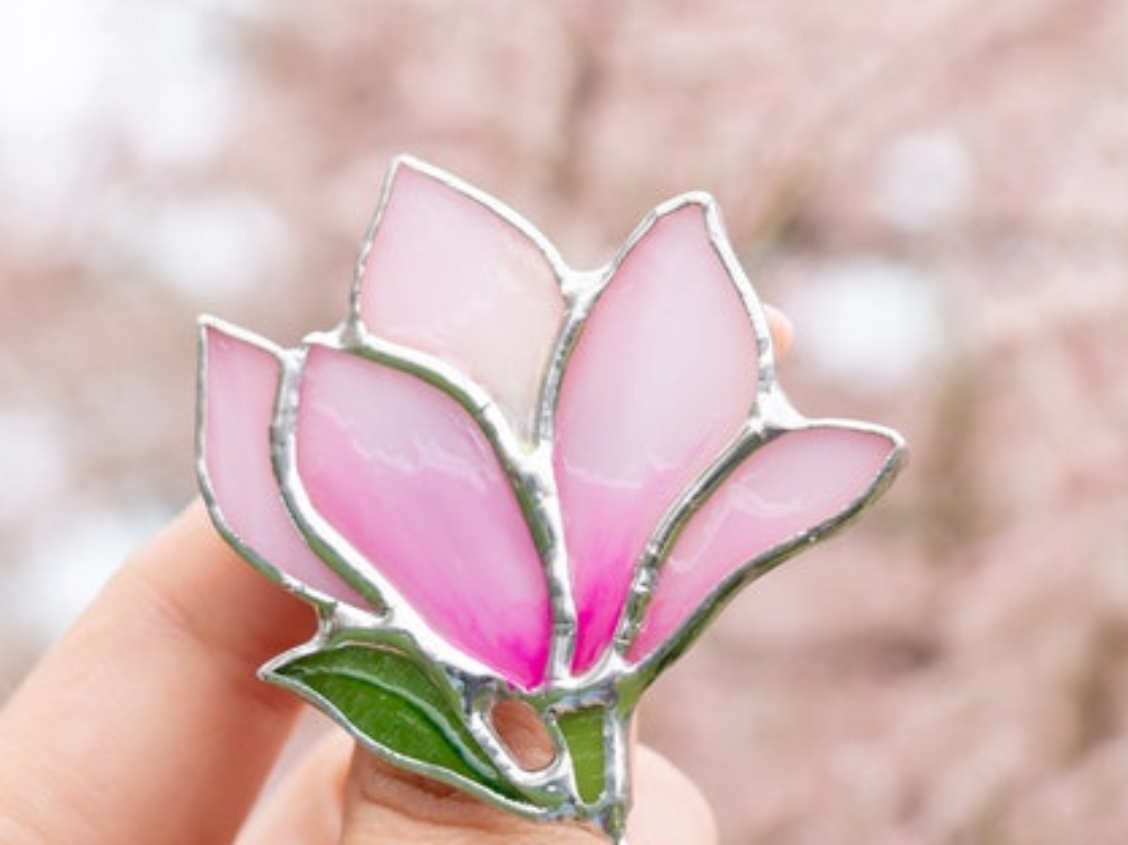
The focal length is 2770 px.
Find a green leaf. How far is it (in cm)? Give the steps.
Pixel: (398, 711)
Edges: (292, 651), (541, 803)
Size in the image = √((541 − 292)² + (803 − 651)²) = 292 px
True size ≈ 2.2 cm
Depth = focal length × true size ÷ size in the image = 2770 × 2.2 ÷ 292 = 20.9 cm
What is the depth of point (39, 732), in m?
0.243
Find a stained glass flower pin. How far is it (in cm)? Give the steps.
Pixel: (522, 489)
Edges: (322, 705), (732, 252)
Size in the image = √((732 − 322)² + (705 − 252)²) = 611 px
True size ≈ 4.6 cm
Depth = focal length × true size ÷ size in the image = 2770 × 4.6 ÷ 611 = 20.9 cm
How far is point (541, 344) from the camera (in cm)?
21.3
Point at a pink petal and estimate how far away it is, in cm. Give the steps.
Pixel: (649, 403)
Edges: (573, 668), (702, 209)
Size in the image = √((702 − 573)² + (668 − 209)²) = 477 px
True size ≈ 3.6 cm
Depth = focal length × true size ÷ size in the image = 2770 × 3.6 ÷ 477 = 20.9 cm
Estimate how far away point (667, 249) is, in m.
0.209
